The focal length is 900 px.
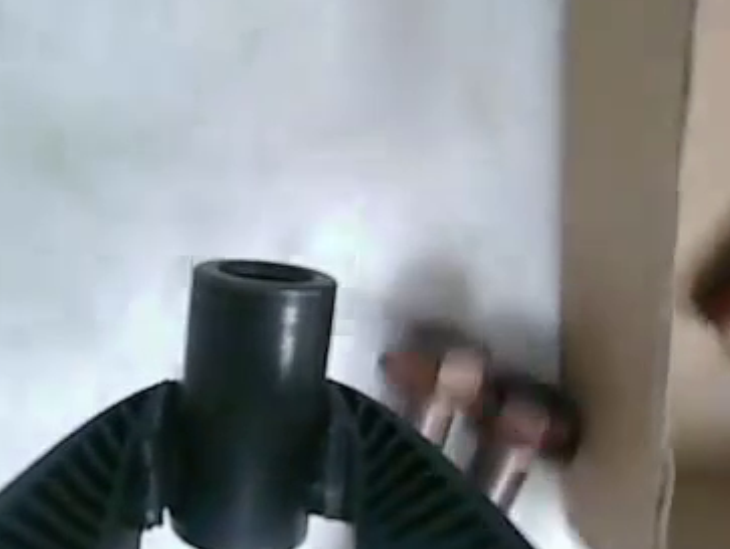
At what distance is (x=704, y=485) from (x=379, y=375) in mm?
67

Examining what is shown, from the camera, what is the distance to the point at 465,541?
3.91 inches

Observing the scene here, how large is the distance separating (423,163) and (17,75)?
0.067 metres

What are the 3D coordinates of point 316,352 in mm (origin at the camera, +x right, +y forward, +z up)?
(-6, 117, -10)

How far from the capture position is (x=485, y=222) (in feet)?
0.518

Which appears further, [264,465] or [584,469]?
[584,469]

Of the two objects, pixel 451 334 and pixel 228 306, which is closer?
pixel 228 306

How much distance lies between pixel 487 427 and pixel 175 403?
5.6 cm

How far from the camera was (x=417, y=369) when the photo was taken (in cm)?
14.6

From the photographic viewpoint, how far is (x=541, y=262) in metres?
0.162

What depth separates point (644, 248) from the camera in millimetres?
132

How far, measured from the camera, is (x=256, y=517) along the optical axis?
0.384 ft

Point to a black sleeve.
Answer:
(260, 332)

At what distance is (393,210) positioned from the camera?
154 mm

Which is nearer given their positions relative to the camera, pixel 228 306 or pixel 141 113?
pixel 228 306

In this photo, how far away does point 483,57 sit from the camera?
15.0 cm

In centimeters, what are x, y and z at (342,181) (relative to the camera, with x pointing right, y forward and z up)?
(-0.4, 15.1, 1.5)

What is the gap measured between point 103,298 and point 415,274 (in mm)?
53
